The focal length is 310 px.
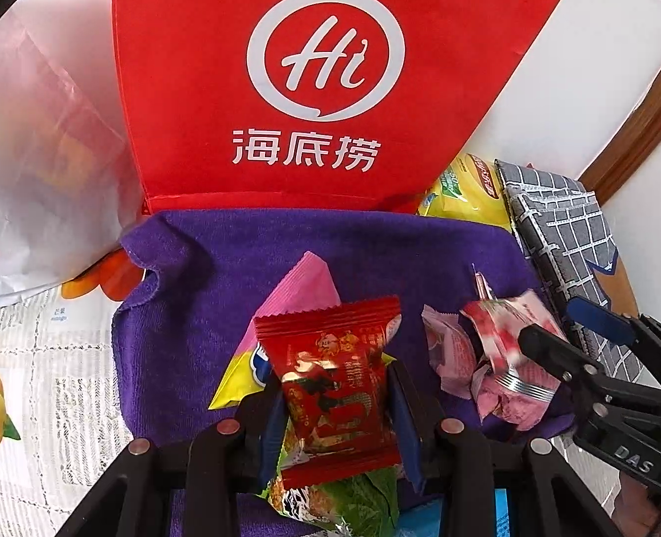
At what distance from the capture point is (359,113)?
0.165 metres

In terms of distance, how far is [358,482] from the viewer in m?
0.103

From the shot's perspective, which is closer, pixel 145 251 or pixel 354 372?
pixel 354 372

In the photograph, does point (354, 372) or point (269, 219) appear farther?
point (269, 219)

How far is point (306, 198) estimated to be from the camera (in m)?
0.220

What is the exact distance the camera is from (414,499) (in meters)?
0.130

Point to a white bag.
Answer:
(32, 160)

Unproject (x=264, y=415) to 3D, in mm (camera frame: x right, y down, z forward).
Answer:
(-19, 42, 79)

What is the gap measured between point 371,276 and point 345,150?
0.103 m

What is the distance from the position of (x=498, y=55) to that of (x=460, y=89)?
0.036 meters

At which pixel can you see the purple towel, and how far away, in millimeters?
(196, 304), 195 millimeters

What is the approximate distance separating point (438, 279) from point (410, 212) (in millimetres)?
63

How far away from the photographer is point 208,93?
136mm

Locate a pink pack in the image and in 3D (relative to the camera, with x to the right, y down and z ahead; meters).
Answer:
(303, 289), at (-0.015, 0.011, 0.164)

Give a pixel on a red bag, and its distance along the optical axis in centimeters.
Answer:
(324, 71), 13.9 centimeters

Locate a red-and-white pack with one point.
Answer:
(507, 338)

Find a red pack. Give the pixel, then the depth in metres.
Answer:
(337, 383), 0.095 metres

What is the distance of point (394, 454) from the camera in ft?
0.314

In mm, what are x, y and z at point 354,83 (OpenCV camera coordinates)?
(13, -104, 148)

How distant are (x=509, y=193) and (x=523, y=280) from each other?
10.1 cm

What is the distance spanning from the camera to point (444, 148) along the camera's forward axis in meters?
0.195

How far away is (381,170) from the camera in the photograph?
20.7 cm

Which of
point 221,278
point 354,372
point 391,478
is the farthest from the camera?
point 221,278
